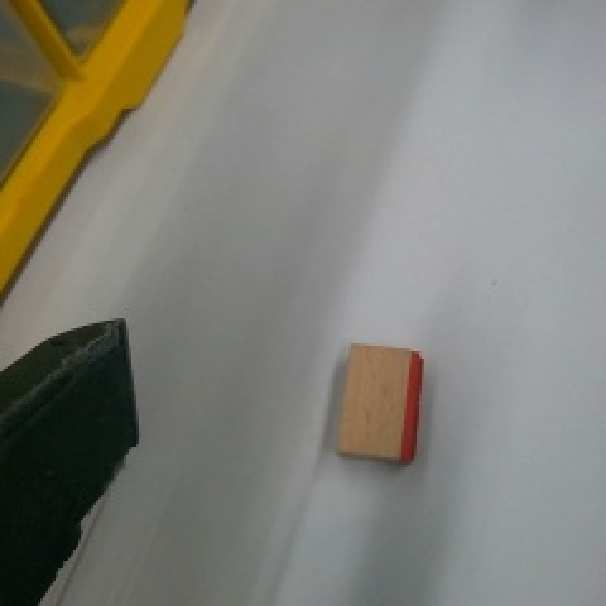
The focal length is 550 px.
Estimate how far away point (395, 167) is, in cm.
23.0
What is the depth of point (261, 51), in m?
0.260
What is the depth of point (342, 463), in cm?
18.4
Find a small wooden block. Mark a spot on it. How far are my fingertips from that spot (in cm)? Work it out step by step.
Where the fingertips would meet: pixel (400, 339), depth: about 11.4 cm
Small wooden block: pixel (382, 405), depth: about 17.7 cm
Forward = object depth - fingertip depth = 17.7 - 11.4 = 6.3 cm
Right of the fingertips: about 0.0 cm
Down from the fingertips: about 2.5 cm
Straight-line distance = sqrt(forward^2 + right^2 + down^2) = sqrt(6.3^2 + 0.0^2 + 2.5^2) = 6.8 cm
